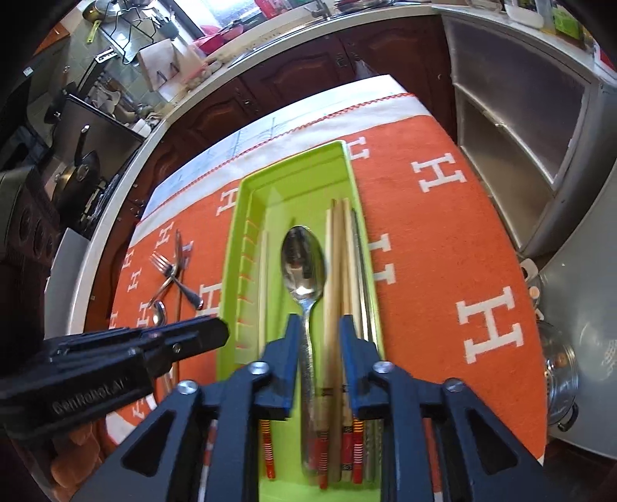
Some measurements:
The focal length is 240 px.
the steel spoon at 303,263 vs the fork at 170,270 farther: fork
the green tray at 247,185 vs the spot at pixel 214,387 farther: green tray at 247,185
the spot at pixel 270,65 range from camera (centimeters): 58.2
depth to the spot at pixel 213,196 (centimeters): 34.1
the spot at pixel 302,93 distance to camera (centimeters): 69.6
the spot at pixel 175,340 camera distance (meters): 0.103
